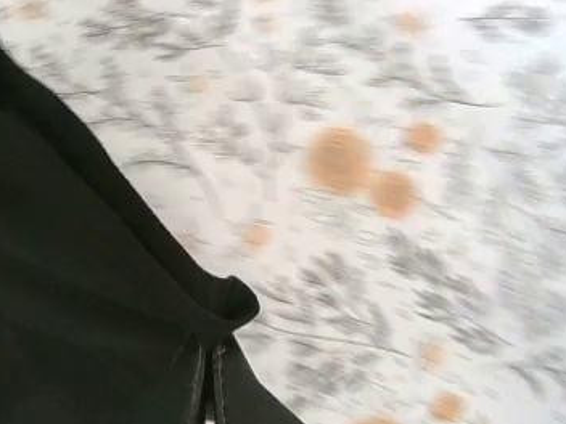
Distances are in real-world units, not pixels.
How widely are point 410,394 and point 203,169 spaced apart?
7.63 inches

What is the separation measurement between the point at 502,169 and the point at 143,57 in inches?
9.04

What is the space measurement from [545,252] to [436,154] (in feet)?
0.326

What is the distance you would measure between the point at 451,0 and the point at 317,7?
0.083 metres

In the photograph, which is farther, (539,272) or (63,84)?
(539,272)

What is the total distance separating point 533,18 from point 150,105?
240mm

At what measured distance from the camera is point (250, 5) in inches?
14.53

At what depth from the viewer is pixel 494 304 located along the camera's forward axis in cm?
41.6

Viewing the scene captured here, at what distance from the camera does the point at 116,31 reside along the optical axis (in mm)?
351

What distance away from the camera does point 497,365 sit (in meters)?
0.418

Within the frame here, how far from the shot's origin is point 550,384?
42.9 cm

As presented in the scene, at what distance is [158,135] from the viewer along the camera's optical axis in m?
0.359

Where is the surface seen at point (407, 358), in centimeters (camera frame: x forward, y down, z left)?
(40.3, 9.3, -7.8)

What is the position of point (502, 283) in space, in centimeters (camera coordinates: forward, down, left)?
(41.6, 4.6, -13.9)

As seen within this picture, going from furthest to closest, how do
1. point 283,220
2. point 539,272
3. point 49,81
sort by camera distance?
1. point 539,272
2. point 283,220
3. point 49,81

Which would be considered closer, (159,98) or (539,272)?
(159,98)

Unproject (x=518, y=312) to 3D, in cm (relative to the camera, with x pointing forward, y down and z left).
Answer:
(42.0, 6.5, -15.1)

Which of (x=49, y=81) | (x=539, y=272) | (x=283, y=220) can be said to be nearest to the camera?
(x=49, y=81)

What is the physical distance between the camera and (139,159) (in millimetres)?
357

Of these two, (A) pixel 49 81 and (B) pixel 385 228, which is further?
(B) pixel 385 228

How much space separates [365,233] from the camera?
15.44 inches

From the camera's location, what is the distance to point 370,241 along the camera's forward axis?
0.393 meters

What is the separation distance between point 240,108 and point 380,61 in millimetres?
89
